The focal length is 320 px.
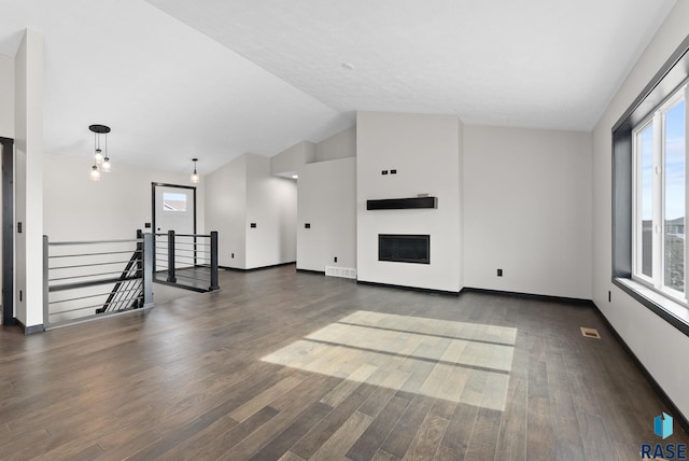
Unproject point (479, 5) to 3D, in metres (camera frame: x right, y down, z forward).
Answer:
(1.02, -1.69, 2.43)

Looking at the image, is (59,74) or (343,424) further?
(59,74)

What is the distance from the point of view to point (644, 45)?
2.44 m

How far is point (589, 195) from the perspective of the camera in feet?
15.2

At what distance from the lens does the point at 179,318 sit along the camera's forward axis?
398cm

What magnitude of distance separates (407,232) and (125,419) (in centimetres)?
460

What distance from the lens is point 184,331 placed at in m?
3.50

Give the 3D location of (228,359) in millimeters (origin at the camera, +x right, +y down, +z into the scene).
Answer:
(-994, 1105, 2779)

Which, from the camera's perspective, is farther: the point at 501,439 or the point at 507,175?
the point at 507,175

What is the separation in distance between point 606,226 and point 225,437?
4372mm

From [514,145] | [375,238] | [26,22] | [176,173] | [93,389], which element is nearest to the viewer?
[93,389]

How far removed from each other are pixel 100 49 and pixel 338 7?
291 centimetres

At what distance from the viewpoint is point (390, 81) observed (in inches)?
168

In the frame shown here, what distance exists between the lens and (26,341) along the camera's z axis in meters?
3.15

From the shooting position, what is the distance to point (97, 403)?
208cm

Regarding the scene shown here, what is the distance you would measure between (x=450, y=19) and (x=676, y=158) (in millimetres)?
2065

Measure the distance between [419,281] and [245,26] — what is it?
4.41 metres

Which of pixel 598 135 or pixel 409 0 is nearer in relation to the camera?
pixel 409 0

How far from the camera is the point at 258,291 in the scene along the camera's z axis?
5516 millimetres

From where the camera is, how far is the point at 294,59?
4.12 m

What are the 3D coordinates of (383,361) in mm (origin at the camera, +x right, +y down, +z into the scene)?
(336, 1119, 2770)

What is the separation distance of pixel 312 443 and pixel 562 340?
2833 mm

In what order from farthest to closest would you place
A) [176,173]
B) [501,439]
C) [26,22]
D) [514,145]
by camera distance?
[176,173] > [514,145] > [26,22] > [501,439]
